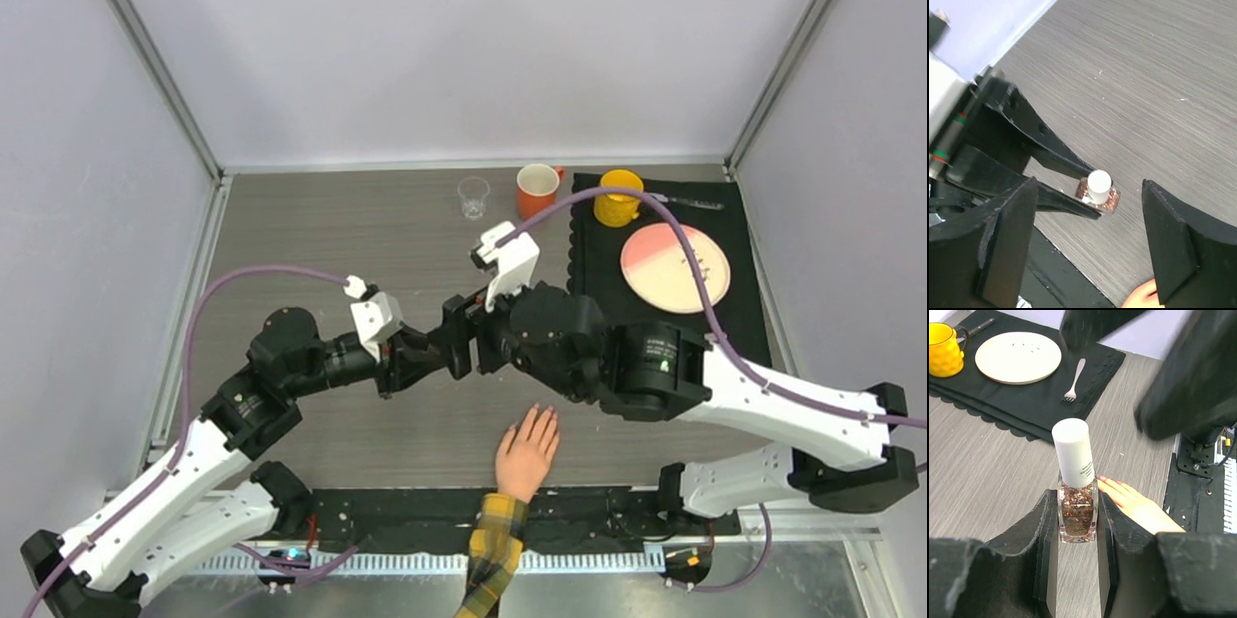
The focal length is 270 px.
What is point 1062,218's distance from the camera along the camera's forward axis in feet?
1.65

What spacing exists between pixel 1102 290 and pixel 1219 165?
29.7 centimetres

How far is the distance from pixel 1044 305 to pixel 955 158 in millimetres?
399

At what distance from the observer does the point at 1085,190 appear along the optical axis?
0.20 meters

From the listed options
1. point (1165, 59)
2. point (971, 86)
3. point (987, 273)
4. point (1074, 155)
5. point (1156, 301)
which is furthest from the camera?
point (1165, 59)

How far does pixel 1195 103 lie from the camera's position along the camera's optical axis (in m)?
0.51

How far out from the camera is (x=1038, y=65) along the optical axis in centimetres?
64.0

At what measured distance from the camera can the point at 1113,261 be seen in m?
0.46

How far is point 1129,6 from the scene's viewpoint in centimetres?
63.4

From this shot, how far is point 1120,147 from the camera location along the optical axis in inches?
20.52

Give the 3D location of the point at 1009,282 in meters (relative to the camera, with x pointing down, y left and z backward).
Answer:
(0.051, 0.029, -0.106)

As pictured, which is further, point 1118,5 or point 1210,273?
point 1118,5

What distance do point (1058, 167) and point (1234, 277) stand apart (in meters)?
0.17

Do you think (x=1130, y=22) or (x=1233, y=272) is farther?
(x=1130, y=22)

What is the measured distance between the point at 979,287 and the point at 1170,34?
627mm

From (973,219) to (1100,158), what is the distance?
44.2 centimetres

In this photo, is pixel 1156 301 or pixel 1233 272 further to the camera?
pixel 1156 301

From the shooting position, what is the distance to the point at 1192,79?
1.743 ft

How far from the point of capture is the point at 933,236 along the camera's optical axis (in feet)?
0.22

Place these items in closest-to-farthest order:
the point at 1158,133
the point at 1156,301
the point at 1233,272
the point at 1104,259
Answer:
the point at 1233,272
the point at 1156,301
the point at 1104,259
the point at 1158,133

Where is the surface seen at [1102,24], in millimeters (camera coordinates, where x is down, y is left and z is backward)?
(-311, -46, -635)

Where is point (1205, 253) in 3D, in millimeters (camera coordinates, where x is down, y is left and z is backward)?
(25, -30, -65)
